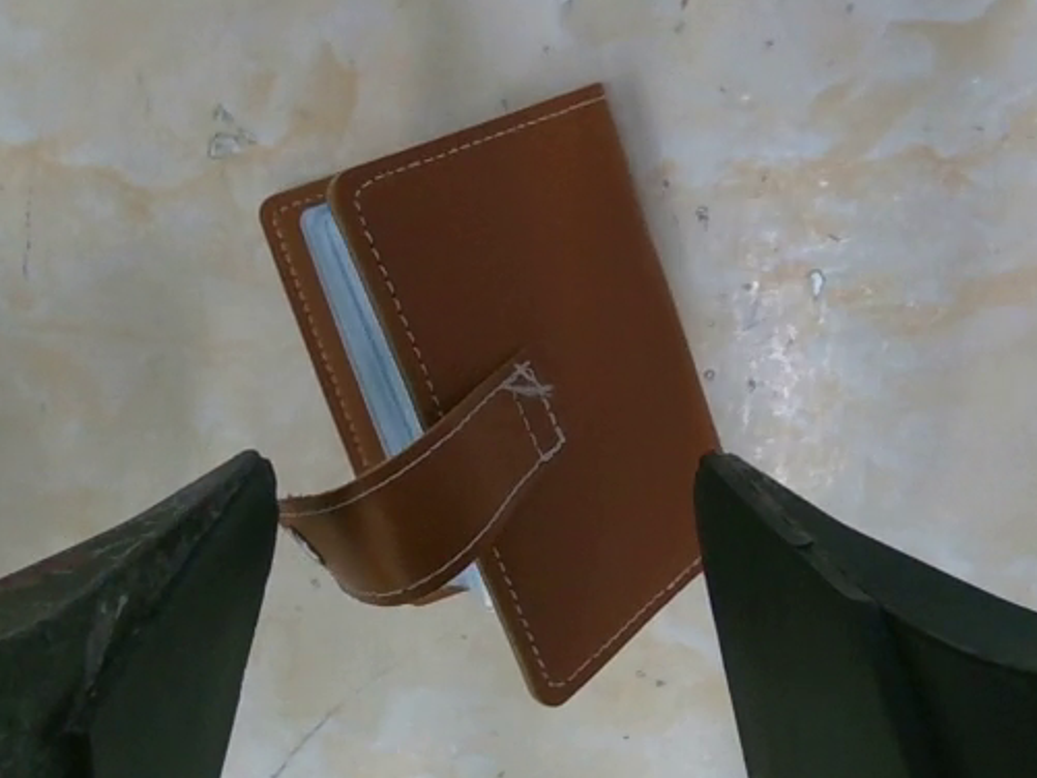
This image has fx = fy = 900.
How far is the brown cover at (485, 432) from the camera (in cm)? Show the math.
Real span ≈ 10.1 cm
Endpoints: (394, 156), (572, 694)
Span in the image = sqrt((572 - 394)^2 + (694 - 156)^2) = 567 px
Depth = focal length * real span / span in the image = 900 * 10.1 / 567 = 16.0 cm
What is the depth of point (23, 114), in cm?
20.7
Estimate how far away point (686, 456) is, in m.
0.191
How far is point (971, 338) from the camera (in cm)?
20.3
